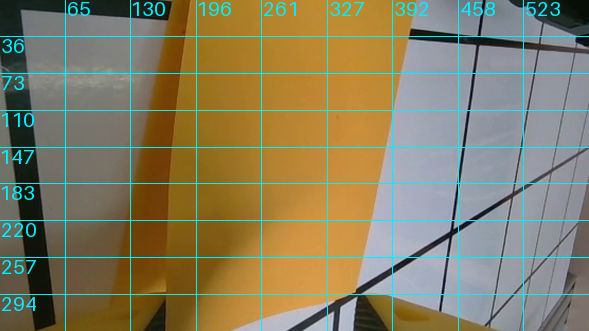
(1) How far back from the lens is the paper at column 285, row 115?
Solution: around 11.9 cm
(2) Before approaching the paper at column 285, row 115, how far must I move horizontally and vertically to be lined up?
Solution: 0.5 cm to the right, then 3.1 cm up
